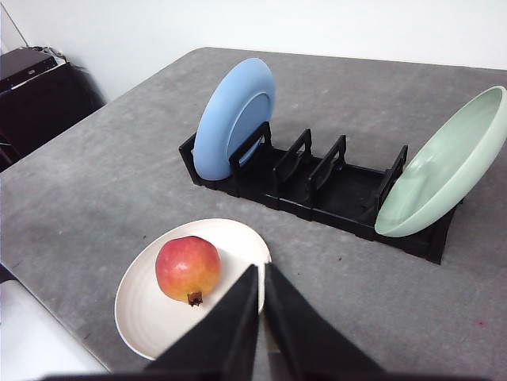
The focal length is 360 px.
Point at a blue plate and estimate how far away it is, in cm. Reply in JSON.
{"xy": [242, 102], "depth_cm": 48.8}
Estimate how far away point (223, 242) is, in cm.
50.4
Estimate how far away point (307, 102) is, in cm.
74.6
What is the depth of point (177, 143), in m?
0.738
